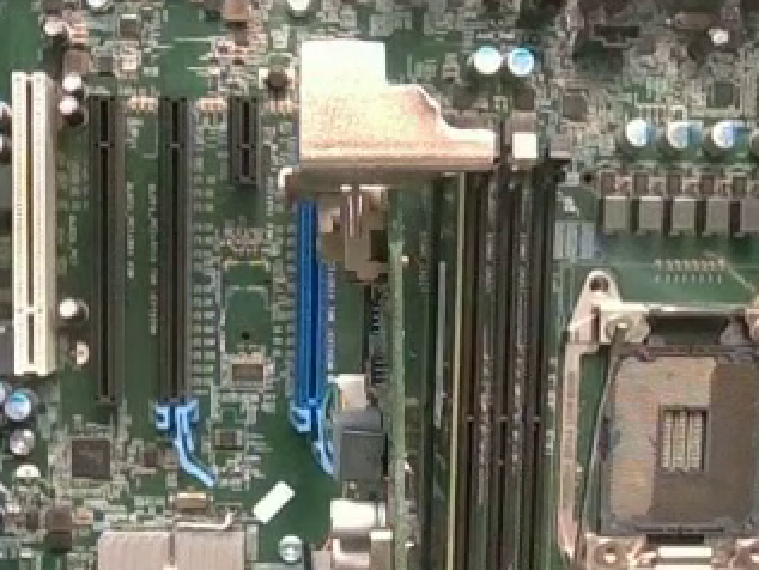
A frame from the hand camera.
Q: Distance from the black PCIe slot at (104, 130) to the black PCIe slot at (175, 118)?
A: 2.1cm
